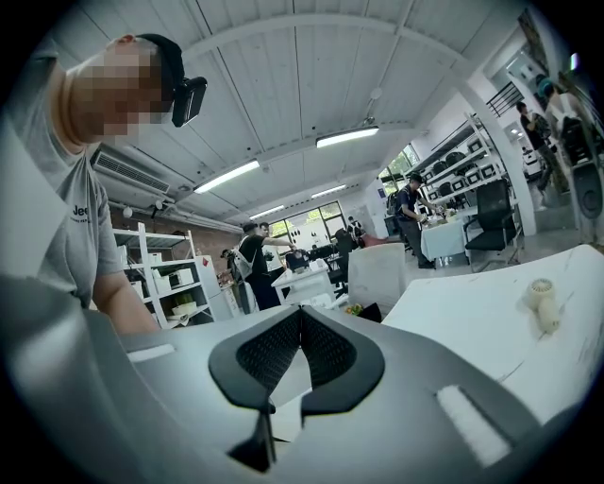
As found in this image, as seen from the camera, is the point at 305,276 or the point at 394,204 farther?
the point at 394,204

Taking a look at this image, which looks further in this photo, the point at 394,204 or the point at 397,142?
the point at 397,142

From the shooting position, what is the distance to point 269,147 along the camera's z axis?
2348 mm

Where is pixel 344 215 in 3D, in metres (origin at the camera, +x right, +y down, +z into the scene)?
(1.530, -0.700, 4.920)

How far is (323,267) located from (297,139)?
7.631 ft

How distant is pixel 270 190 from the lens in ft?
13.253

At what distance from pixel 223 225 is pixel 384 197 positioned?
18.981ft

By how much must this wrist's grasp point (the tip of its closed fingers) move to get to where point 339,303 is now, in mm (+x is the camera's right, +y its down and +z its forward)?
(287, 463, 880)

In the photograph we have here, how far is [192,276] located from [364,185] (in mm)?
5608

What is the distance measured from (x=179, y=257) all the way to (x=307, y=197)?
411.3 cm

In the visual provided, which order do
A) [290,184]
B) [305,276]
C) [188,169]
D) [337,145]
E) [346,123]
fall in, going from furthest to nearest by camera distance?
[290,184]
[337,145]
[346,123]
[188,169]
[305,276]

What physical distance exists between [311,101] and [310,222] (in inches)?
143.16

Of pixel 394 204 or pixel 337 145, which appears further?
pixel 337 145

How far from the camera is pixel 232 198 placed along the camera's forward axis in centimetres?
367.0

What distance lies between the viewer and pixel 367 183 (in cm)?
473.2

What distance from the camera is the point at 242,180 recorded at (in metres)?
3.004

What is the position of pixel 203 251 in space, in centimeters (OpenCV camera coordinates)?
(-269.1, 47.0, 344.1)

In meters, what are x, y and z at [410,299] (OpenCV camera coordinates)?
(0.374, 0.223, 0.399)

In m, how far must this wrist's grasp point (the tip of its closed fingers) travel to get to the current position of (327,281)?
1.344

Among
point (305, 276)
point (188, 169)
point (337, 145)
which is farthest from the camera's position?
point (337, 145)

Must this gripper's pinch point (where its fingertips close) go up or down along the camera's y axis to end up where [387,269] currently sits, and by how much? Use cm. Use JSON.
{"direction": "down", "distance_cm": 15.0}

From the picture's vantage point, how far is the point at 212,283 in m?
2.584

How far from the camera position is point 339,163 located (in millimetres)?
3655

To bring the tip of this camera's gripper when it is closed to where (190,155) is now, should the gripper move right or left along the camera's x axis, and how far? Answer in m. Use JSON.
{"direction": "left", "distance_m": 1.749}

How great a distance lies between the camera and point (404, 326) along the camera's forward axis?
0.975 ft

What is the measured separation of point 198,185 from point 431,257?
13.093 feet

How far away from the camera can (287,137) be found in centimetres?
223.2
